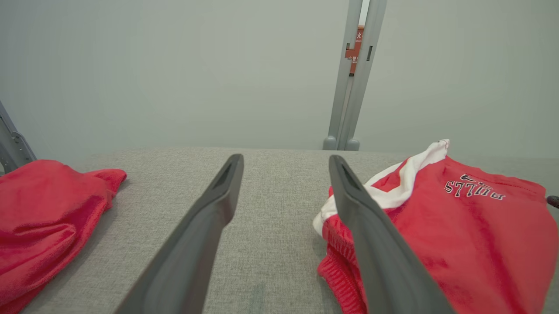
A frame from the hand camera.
### Now determine: the spot at pixel (346, 95) or the spot at pixel (83, 160), which is farther from the camera?
Looks like the spot at pixel (346, 95).

### whether the shorts at (441, 226) is farther from the viewer than the spot at pixel (281, 170)
no

### which one is more distant the spot at pixel (500, 247) or the grey post at (358, 75)
The more distant is the grey post at (358, 75).

